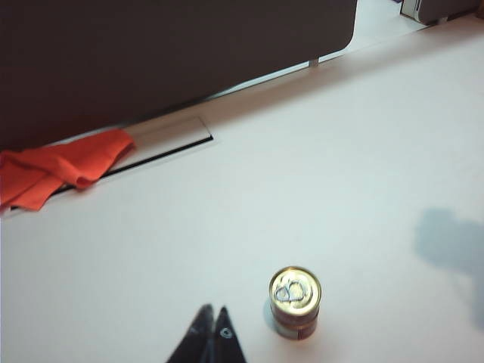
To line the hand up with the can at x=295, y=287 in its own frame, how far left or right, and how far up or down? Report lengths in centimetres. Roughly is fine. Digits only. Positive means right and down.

[+6, +19]

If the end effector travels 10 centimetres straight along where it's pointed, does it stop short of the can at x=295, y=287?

Yes.

